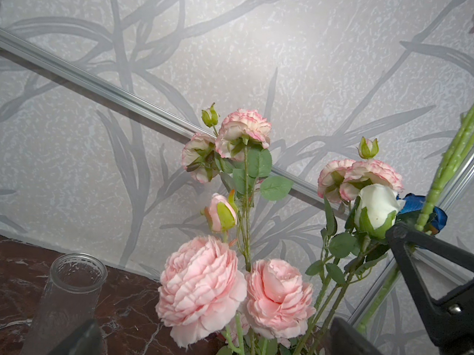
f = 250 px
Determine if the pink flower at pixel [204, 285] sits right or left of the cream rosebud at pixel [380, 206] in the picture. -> Left
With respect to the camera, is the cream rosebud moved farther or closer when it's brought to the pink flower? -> Closer
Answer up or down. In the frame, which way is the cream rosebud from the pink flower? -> Up
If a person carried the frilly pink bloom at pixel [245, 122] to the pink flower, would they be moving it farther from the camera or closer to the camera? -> Closer
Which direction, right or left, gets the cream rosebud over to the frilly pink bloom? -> Left
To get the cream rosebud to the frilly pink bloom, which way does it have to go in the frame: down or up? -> Up
